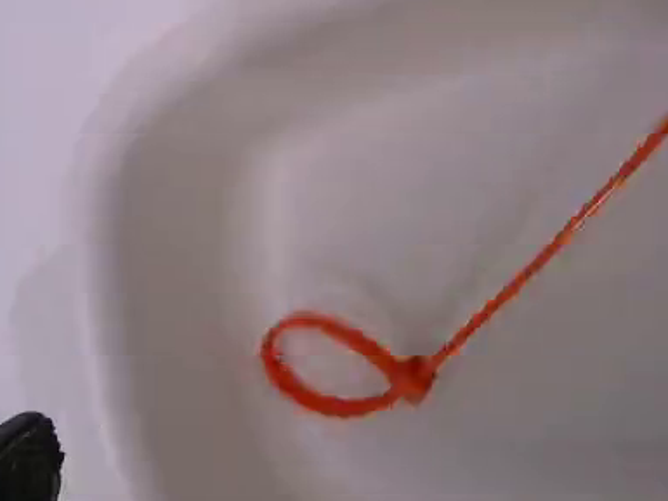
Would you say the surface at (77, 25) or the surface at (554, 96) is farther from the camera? The surface at (77, 25)
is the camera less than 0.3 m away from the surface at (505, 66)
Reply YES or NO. YES
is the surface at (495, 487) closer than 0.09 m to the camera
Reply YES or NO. NO
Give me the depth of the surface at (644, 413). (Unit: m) About 0.144 m
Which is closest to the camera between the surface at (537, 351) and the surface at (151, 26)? The surface at (537, 351)
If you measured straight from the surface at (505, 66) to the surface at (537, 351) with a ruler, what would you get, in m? About 0.064 m
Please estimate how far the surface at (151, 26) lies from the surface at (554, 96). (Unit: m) About 0.116 m
